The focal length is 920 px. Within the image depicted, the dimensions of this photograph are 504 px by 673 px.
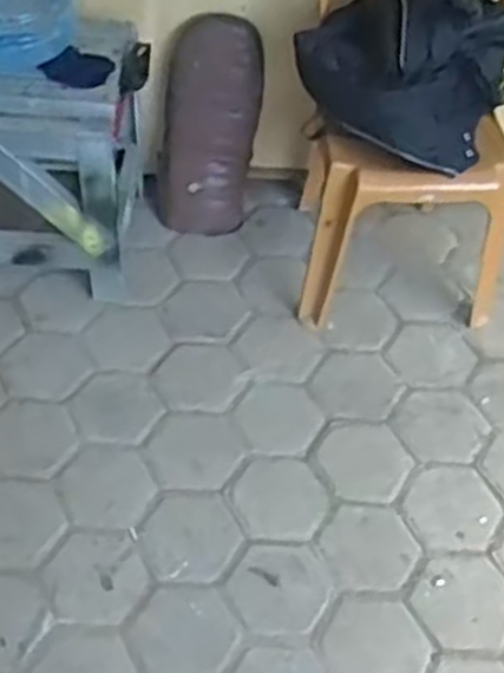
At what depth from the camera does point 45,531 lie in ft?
5.74

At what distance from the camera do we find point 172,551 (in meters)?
1.74

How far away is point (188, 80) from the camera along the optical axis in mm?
2139

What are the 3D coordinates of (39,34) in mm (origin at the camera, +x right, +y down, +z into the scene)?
(-420, -593, 1818)

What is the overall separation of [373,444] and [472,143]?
0.64 metres

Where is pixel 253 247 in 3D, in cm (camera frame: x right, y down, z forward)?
(0.1, -22.0, 230.7)

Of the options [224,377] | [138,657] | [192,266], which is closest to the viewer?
[138,657]

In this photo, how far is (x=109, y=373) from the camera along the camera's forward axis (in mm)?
2015

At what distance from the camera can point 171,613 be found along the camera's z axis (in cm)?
165.4

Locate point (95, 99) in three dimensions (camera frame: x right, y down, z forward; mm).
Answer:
(-301, -451, 1764)

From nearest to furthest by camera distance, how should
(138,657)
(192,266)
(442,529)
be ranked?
(138,657)
(442,529)
(192,266)

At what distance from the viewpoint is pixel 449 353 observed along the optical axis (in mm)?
2113

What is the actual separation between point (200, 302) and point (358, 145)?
53.5 centimetres

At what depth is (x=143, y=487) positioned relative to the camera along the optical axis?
1.82 meters

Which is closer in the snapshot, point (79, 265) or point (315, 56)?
point (315, 56)

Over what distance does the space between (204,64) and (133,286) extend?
0.53m

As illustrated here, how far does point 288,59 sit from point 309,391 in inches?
29.95

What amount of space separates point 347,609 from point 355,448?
36.1cm

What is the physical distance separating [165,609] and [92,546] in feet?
0.64

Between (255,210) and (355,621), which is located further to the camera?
(255,210)

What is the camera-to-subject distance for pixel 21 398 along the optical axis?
1.92 meters

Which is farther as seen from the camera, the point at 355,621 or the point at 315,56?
the point at 315,56

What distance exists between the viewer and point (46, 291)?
83.41 inches
